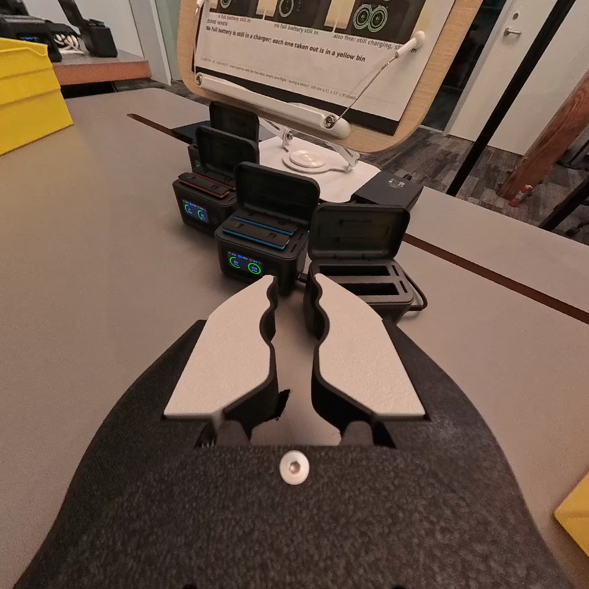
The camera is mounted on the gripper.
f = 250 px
<question>Give me the depth of the spot at (481,165). Answer in cm. Round it. Digits only.</question>
<answer>249</answer>
<question>need distance the spot at (34,274) to the spot at (410,128)
Answer in cm. Round it. Digits only.</question>
<answer>37</answer>
<question>Guess how far the spot at (207,292) is from the lens. Answer in cm. Round it. Digits only.</question>
<answer>23</answer>
<question>Please compute the straight-line distance between the spot at (456,159) and the spot at (451,132). Answer in cm. Round it. Digits only.</question>
<answer>88</answer>
<question>Tell me the distance between the spot at (481,165) and the spot at (416,231). Answer in cm. Round it. Digits only.</question>
<answer>302</answer>
<question>Less than 11 centimetres from the camera: is that where the spot at (410,128) is?</question>
<answer>no</answer>
<question>depth from camera for the spot at (416,231)
Answer in cm. Round it. Digits only.</question>
<answer>33</answer>
